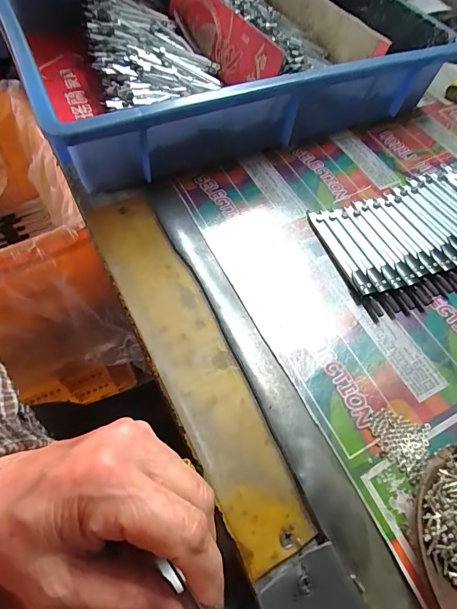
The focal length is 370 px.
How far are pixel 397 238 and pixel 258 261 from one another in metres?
0.129

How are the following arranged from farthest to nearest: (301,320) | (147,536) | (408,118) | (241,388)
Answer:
(408,118) → (301,320) → (241,388) → (147,536)

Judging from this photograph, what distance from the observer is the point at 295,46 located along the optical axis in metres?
0.331

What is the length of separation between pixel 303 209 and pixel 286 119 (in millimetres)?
88

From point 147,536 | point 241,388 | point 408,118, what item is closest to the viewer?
point 147,536

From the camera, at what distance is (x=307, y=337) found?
0.904 feet

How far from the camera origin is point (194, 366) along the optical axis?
0.850 feet

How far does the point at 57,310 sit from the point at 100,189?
278 millimetres

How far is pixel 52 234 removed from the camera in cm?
45.1

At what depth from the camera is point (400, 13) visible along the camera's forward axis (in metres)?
0.412

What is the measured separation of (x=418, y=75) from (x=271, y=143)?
0.169 meters

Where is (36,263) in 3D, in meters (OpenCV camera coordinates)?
(-0.241, -0.052, 0.460)

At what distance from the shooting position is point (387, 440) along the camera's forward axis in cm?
24.4

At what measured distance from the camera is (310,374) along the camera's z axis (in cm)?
26.2

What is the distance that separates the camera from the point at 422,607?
204mm

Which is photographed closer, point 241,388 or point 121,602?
point 121,602

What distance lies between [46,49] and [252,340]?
0.476 metres

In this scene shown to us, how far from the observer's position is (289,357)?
26.5cm

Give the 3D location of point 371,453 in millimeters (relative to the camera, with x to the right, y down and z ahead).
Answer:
(91, 94, 239)

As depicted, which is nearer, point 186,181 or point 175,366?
point 175,366

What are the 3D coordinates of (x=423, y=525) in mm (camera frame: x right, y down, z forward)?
(106, 120, 209)

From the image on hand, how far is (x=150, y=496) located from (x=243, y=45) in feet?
1.300
